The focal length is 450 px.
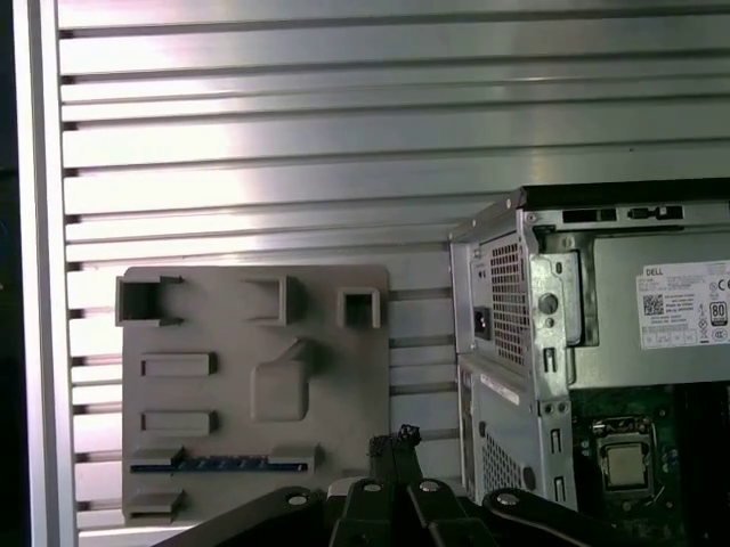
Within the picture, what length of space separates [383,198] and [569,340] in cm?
20.9

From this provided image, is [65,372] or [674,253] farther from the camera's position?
[65,372]

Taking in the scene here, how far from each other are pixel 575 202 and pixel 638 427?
9.82 inches

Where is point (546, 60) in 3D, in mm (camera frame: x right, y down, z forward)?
(159, -190, 389)

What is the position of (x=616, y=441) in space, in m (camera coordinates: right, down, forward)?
(0.206, 0.132, 0.364)

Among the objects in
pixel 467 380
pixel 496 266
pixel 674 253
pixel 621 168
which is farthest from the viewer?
pixel 621 168

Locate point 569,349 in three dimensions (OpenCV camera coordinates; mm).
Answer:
(103, 35, 224)

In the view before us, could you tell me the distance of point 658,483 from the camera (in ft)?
1.199

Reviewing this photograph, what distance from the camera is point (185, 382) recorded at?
0.366 meters

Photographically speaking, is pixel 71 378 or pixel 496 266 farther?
pixel 71 378

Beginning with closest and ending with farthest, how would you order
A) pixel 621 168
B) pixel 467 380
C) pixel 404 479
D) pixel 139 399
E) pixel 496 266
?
pixel 404 479
pixel 496 266
pixel 467 380
pixel 139 399
pixel 621 168

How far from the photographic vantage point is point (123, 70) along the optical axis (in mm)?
381

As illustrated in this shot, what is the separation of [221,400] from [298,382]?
16.4 centimetres

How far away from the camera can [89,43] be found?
0.381 meters

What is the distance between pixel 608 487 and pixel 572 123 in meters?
0.306

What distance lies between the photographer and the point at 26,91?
37.5 centimetres

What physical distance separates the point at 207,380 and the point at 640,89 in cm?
44.6

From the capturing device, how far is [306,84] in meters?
0.383

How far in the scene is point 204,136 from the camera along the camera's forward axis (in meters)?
0.380

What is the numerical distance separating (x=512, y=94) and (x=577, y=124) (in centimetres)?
6.3

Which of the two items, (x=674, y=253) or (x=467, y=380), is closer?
(x=674, y=253)

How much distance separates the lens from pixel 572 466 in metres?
0.211

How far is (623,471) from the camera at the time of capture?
1.187ft
